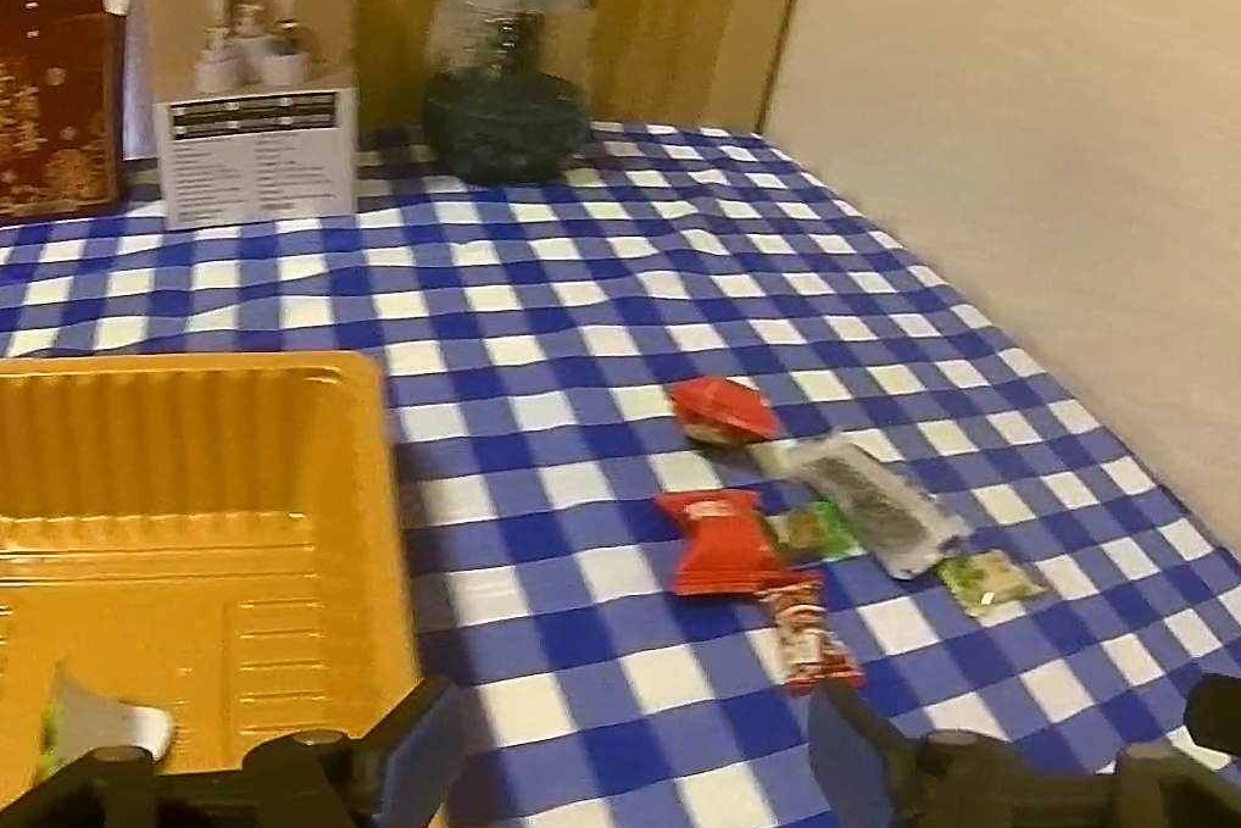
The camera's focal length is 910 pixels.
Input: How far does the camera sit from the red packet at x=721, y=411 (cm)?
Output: 41.4 centimetres.
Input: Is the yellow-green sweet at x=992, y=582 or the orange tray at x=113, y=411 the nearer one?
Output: The orange tray.
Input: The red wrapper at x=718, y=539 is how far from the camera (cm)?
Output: 36.5 centimetres.
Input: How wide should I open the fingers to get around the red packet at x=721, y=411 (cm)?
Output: 4.2 centimetres.
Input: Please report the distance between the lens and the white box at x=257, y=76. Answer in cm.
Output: 49.1 centimetres.
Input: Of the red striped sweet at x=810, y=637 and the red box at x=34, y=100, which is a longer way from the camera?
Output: The red box.
